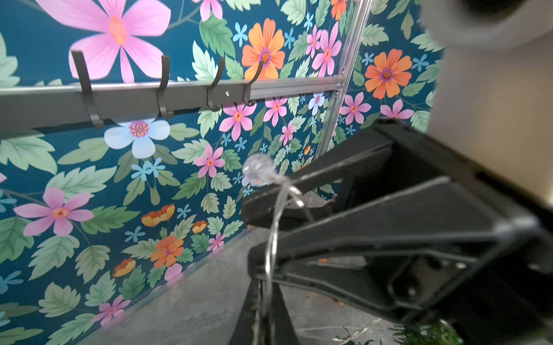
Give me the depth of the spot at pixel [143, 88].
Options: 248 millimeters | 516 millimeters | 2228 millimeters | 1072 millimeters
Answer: 248 millimeters
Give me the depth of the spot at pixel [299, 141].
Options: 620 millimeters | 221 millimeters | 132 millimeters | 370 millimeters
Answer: 620 millimeters
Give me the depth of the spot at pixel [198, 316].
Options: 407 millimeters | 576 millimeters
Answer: 407 millimeters
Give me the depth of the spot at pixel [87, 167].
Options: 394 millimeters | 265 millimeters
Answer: 265 millimeters
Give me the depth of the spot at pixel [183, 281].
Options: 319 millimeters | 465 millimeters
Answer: 465 millimeters
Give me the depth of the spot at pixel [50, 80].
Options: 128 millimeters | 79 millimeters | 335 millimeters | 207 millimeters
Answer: 207 millimeters
